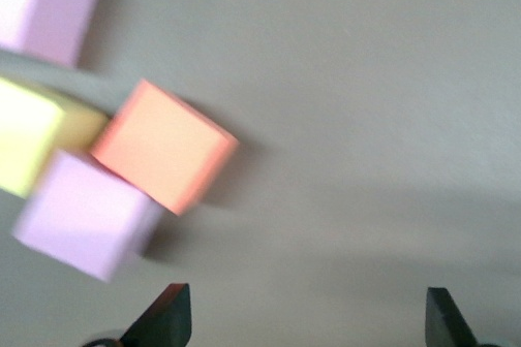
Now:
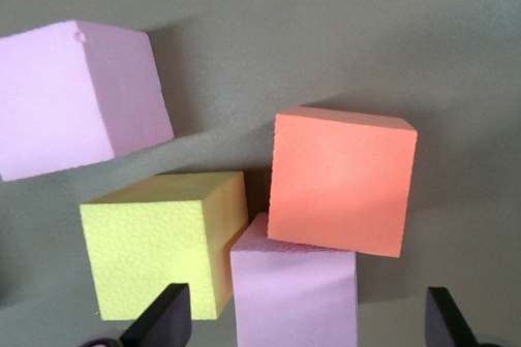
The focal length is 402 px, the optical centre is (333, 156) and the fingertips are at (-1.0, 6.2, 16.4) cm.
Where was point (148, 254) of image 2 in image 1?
out of view
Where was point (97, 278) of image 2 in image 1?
out of view
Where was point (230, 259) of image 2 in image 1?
[55, 155]
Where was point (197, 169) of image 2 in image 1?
[75, 98]
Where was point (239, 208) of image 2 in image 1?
[87, 134]
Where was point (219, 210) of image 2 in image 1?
[72, 125]
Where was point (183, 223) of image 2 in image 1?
[41, 117]
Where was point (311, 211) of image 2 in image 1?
[130, 150]
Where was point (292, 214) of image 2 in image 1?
[116, 146]
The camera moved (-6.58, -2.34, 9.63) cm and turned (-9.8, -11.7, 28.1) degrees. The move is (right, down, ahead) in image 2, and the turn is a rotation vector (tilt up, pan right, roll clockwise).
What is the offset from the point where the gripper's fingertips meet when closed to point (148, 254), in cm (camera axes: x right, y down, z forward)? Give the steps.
Match in image 1: out of view, so can't triangulate
Estimated depth ≈ 19.0 cm
Right of the camera ≈ -8.9 cm
Down from the camera ≈ 4.7 cm
From the fingertips = (right, down, depth) - fingertips = (-8.9, 4.7, 19.0) - (-1.0, 6.2, 16.4) = (-7.9, -1.5, 2.6) cm
Would the fingertips close on that exact spot? no
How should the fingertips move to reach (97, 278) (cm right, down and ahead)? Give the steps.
Match in image 1: out of view, so can't triangulate
Estimated depth ≈ 19.4 cm
Right of the camera ≈ -11.5 cm
Down from the camera ≈ 6.0 cm
From the fingertips = (right, down, depth) - fingertips = (-11.5, 6.0, 19.4) - (-1.0, 6.2, 16.4) = (-10.5, -0.2, 3.0) cm
Would the fingertips close on that exact spot? no
